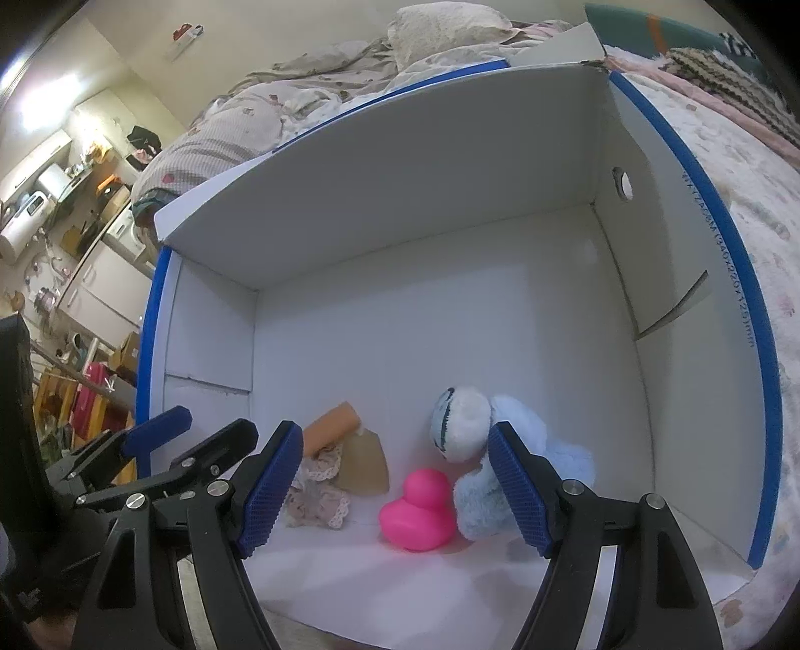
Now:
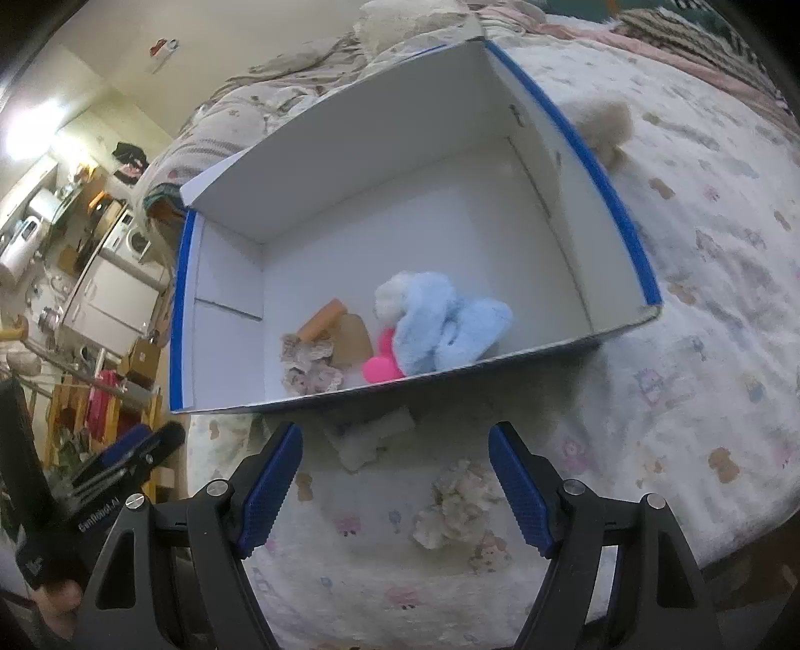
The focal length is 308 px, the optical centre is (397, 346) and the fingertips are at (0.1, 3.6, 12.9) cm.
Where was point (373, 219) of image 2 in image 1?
[403, 291]
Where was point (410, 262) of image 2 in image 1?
[450, 368]
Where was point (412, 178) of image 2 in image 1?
[460, 239]
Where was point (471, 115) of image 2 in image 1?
[558, 169]
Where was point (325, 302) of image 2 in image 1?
[332, 402]
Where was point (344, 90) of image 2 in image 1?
[383, 102]
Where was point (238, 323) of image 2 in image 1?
[219, 401]
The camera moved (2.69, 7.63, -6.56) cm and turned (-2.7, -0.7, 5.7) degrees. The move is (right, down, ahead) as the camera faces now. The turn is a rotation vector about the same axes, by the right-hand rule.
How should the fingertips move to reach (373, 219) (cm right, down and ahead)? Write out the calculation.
Same point in image 1: (403, 291)
Lens distortion: too large to triangulate
Estimated depth ~ 29.1 cm
Right of the camera ~ -2.4 cm
Down from the camera ~ -12.8 cm
Offset = (right, down, depth) - fingertips = (-2.4, -12.8, 29.1) - (0.1, 3.6, 12.9) = (-2.5, -16.4, 16.2) cm
Would the fingertips close on that exact spot? no
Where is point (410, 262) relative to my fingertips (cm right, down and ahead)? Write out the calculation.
Same point in image 1: (450, 368)
Lens distortion: small
Corrected for the turn = (450, 368) rotated by (2.7, 0.7, -5.7) degrees = (455, 348)
Shift in y = 348 - 262 = 86 px
Pixels from centre = 348 - 346 = 2 px
Depth = (focal length * move down - pixels from centre * move ahead) / shift = (308 * 7.63 - 2 * (-6.56)) / 86 = (2350.04 - (-13.12)) / 86 = 2363.16 / 86 = 27.5 cm
Right of the camera ~ 1.2 cm
Down from the camera ~ -7.7 cm
Offset = (right, down, depth) - fingertips = (1.2, -7.7, 27.5) - (0.1, 3.6, 12.9) = (1.1, -11.3, 14.6) cm
Would the fingertips close on that exact spot? no
